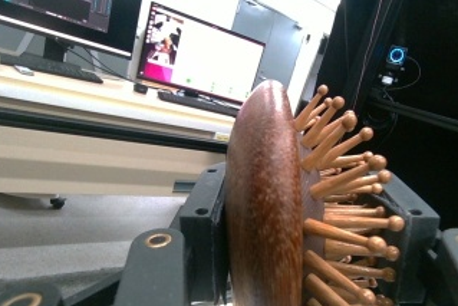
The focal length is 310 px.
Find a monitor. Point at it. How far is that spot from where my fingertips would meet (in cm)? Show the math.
Where the fingertips would meet: at (291, 187), depth ≈ 11.2 cm
Monitor: at (200, 58), depth ≈ 157.2 cm
Ahead = object depth − fingertip depth = 157.2 − 11.2 = 146.0 cm
Right of the fingertips ≈ -32.4 cm
Down from the fingertips ≈ -56.7 cm
Total distance = √(ahead² + right² + down²) = √(146.0² + (-32.4)² + (-56.7)²) = 159.9 cm
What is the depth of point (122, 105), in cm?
115.7
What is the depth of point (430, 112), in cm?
119.4
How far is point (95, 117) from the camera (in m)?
1.099
